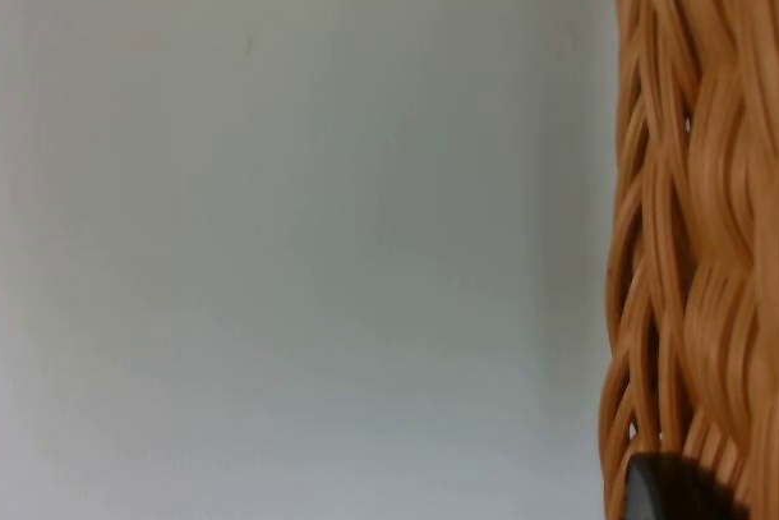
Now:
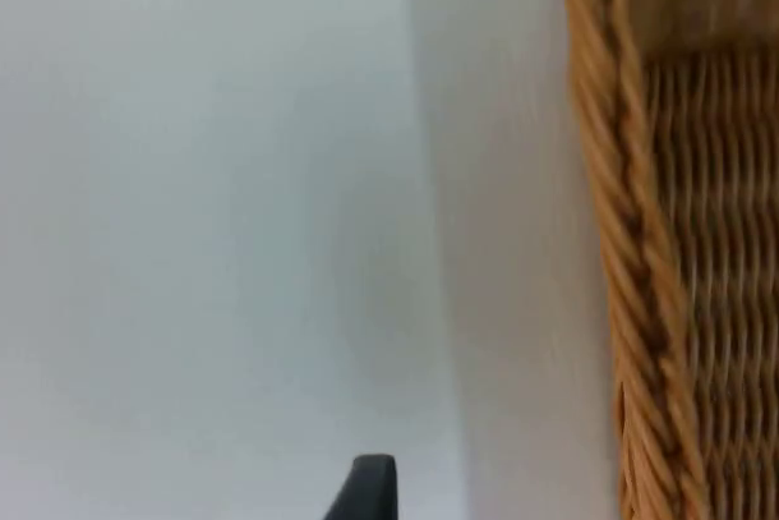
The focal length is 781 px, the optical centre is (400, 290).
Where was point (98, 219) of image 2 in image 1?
out of view
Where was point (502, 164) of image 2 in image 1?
out of view
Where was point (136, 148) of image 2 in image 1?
out of view
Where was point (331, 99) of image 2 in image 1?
out of view
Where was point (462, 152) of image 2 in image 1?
out of view
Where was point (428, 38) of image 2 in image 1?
out of view
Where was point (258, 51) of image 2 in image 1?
out of view
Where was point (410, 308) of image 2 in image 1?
out of view
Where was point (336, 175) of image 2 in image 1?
out of view
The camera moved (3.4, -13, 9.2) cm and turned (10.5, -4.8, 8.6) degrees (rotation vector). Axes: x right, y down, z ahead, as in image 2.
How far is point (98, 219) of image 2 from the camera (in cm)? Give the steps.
Match in image 1: out of view, so can't triangulate
Depth ≈ 22.7 cm
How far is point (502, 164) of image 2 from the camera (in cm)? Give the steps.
Match in image 1: out of view, so can't triangulate
Depth ≈ 25.9 cm
